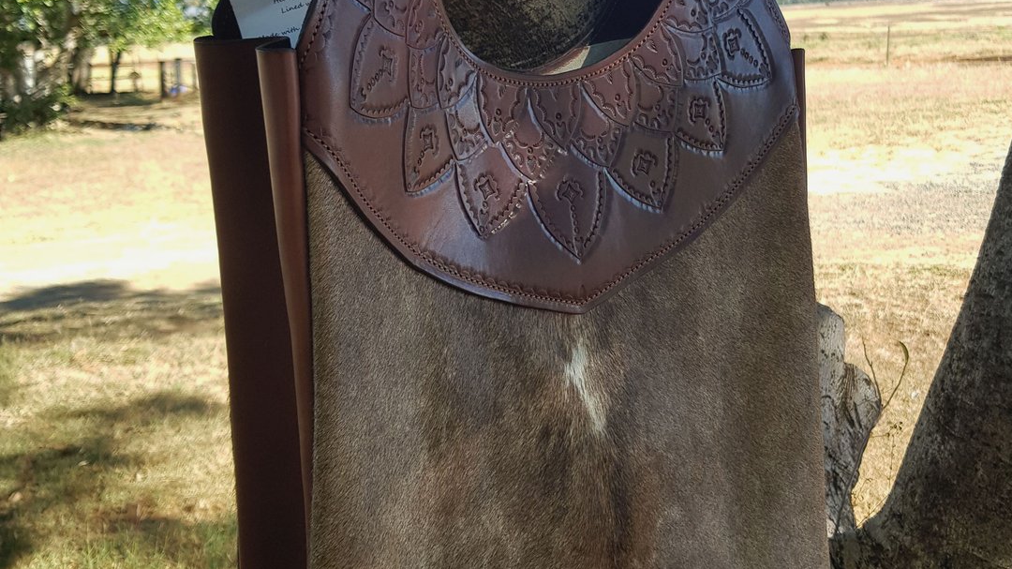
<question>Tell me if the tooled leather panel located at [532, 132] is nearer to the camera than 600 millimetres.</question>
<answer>no</answer>
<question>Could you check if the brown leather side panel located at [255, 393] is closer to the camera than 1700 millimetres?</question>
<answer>yes</answer>
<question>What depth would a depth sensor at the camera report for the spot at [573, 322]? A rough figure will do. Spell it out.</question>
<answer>eight hundred seventy-one millimetres</answer>
